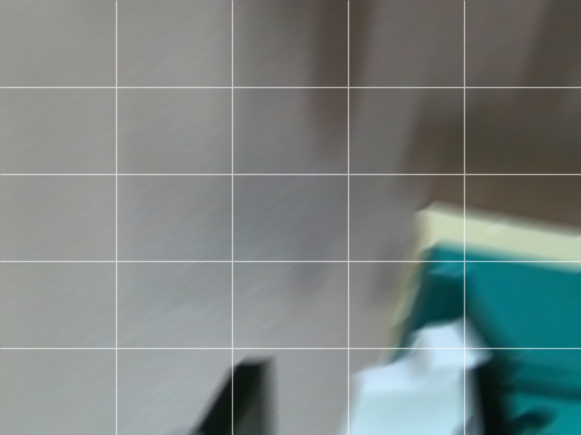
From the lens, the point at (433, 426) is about 6.6 inches away.
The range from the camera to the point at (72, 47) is 6.8 inches.
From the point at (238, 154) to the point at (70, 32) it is 1.9 inches.
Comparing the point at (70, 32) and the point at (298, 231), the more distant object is the point at (298, 231).
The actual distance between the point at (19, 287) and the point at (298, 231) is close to 3.2 inches.
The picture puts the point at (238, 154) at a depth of 7.3 inches.
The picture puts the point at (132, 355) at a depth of 9.1 inches.
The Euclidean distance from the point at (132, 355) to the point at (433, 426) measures 4.0 inches.
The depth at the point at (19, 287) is 8.6 inches.
